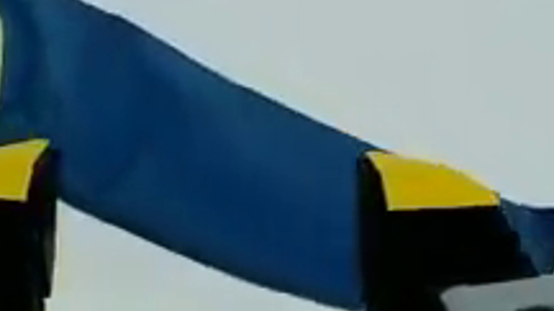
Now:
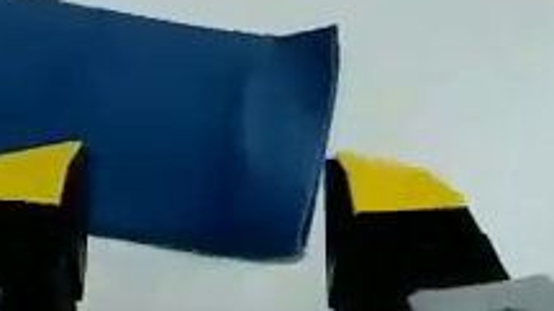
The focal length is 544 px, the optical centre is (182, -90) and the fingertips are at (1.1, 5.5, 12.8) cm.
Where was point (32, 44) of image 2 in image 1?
[315, 163]
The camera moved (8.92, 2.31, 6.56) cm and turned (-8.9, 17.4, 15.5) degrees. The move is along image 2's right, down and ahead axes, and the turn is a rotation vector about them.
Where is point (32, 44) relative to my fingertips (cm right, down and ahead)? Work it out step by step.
Same point in image 1: (315, 163)
Lens distortion: too large to triangulate
Depth by eye: about 20.9 cm
Right of the camera: about -6.1 cm
Down from the camera: about 5.4 cm
Offset = (right, down, depth) - fingertips = (-6.1, 5.4, 20.9) - (1.1, 5.5, 12.8) = (-7.2, -0.1, 8.1) cm
Would the fingertips close on that exact spot? no
